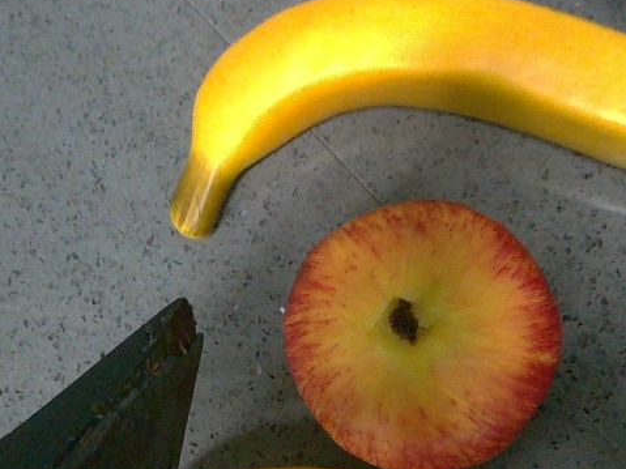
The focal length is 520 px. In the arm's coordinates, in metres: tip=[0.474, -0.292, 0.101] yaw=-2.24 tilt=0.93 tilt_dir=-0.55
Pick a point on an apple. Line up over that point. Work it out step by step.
Apple: at (424, 325)
Going straight down, the gripper lands at: (403, 316)
Error right in the image: about 0.004 m
Error up in the image: about -0.002 m
Image right, in the arm's axes = (cos(yaw), sin(yaw)) = (cos(-2.24), sin(-2.24)) = (-0.620, -0.784)
Image up, in the arm's axes = (-sin(yaw), cos(yaw)) = (0.784, -0.620)
Move = error right * image right + error up * image up = 0.004 * (-0.620, -0.784) + (-0.002) * (0.784, -0.620) = (-0.004, -0.002) m
Goal = tip + move = (0.474, -0.292) + (-0.004, -0.002) = (0.470, -0.294) m
Distance to move = sqrt((-0.004)^2 + (-0.002)^2) = 0.004 m
Lined up before moving (within 0.02 m)? 0.004 < 0.02, so yes
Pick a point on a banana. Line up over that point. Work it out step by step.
Banana: at (531, 68)
Going straight down, the gripper lands at: (403, 316)
Error right in the image: about 0.039 m
Error up in the image: about 0.077 m
Image right, in the arm's axes = (cos(yaw), sin(yaw)) = (cos(-2.24), sin(-2.24)) = (-0.620, -0.784)
Image up, in the arm's axes = (-sin(yaw), cos(yaw)) = (0.784, -0.620)
Move = error right * image right + error up * image up = 0.039 * (-0.620, -0.784) + 0.077 * (0.784, -0.620) = (0.036, -0.078) m
Goal = tip + move = (0.474, -0.292) + (0.036, -0.078) = (0.510, -0.370) m
Distance to move = sqrt(0.036^2 + (-0.078)^2) = 0.086 m
Lined up before moving (within 0.02 m)? 0.086 >= 0.02, so no
